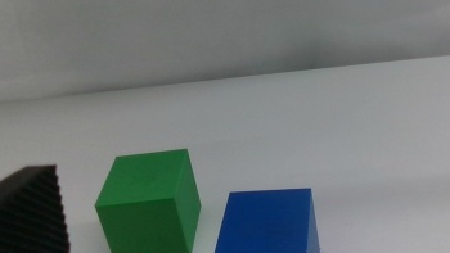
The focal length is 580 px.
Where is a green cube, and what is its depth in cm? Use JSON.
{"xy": [145, 204], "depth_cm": 35.7}
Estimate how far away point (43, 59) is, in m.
0.594
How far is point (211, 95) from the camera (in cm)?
56.6
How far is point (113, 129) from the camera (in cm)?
53.7
